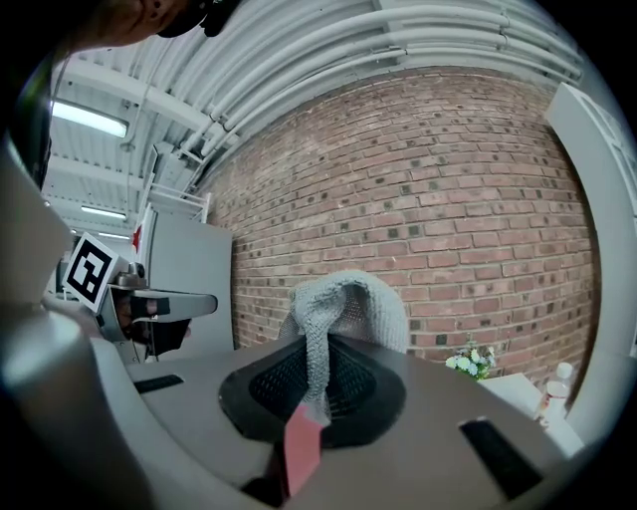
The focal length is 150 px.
### What's the camera's distance to pixel (253, 209)?
37.7 inches

### Would pixel (211, 229) be farther from the viewpoint than pixel (220, 187)?
Nope

### Please tell me whether pixel (242, 296) or pixel (330, 131) is farther from the camera.
Pixel (242, 296)

### In terms of depth, which comes first from the camera: pixel (233, 172) or pixel (314, 260)?
Pixel (314, 260)

### What distance separates pixel (330, 131) from pixel (242, 296)?
46.4 inches

